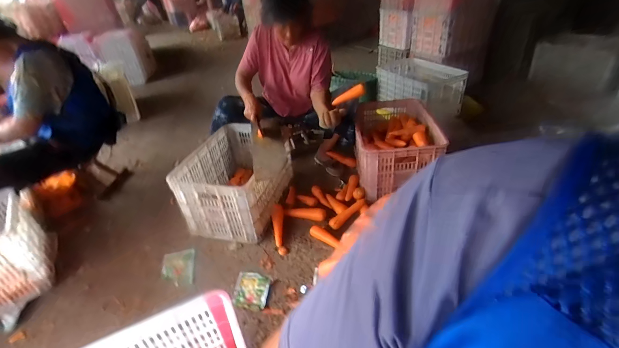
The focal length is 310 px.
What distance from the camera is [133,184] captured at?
5.353 ft

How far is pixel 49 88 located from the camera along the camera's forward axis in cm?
128.2

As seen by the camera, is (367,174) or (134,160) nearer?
(367,174)

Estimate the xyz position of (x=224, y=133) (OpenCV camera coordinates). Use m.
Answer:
(-0.396, -0.191, 1.464)

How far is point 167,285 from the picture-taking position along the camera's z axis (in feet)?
3.647

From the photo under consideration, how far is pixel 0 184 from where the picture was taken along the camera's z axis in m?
1.381

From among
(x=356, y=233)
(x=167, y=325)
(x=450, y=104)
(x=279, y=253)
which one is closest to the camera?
(x=167, y=325)

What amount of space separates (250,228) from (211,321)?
458mm

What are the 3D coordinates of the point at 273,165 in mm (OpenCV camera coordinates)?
(-149, -37, 1289)

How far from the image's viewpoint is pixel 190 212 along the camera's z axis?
1255mm

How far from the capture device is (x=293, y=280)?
1.102 metres

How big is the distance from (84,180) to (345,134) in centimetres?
134.3

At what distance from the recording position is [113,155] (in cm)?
186.6

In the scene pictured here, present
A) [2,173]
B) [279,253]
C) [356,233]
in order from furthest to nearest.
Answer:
[2,173] > [279,253] > [356,233]

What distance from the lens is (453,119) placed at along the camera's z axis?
1.891 m

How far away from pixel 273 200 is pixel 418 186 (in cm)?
122.9

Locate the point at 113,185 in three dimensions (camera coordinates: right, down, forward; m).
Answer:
(-1.047, 0.060, 1.675)

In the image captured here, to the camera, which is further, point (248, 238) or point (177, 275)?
point (248, 238)

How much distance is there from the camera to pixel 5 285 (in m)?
1.052

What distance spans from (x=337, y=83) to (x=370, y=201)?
106.9cm

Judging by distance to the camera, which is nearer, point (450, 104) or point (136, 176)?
point (136, 176)

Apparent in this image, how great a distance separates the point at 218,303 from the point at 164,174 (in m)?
1.140

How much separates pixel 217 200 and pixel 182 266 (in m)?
0.275
